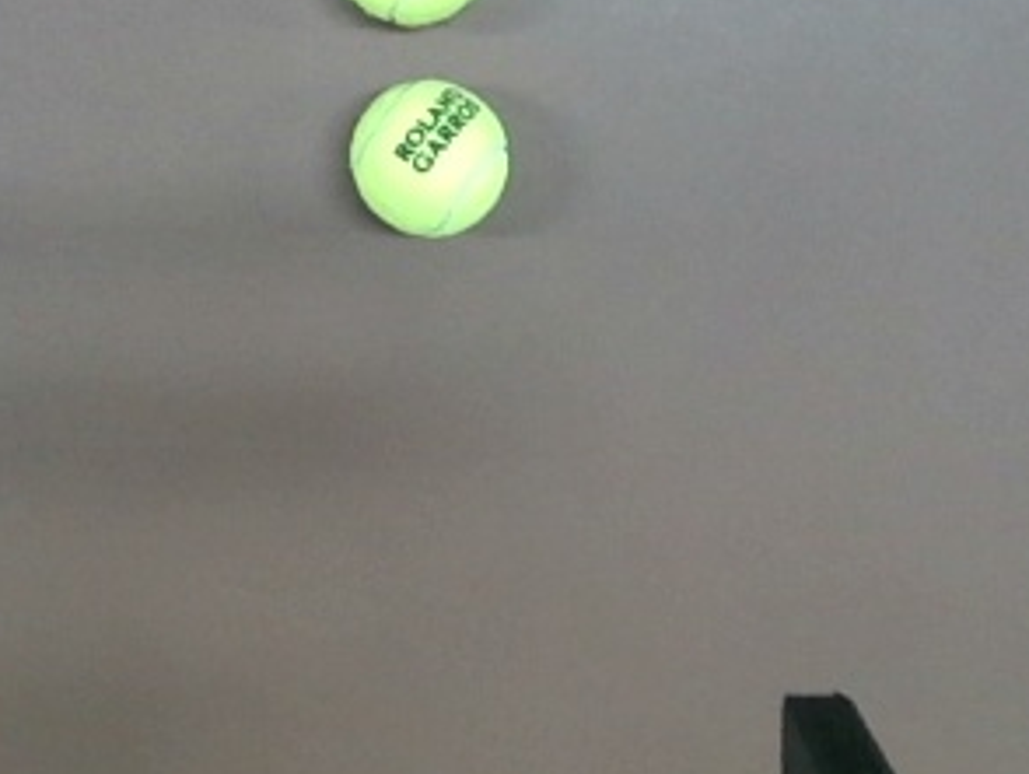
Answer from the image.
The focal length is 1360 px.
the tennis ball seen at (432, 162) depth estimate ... 570mm
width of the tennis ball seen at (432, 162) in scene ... 66mm
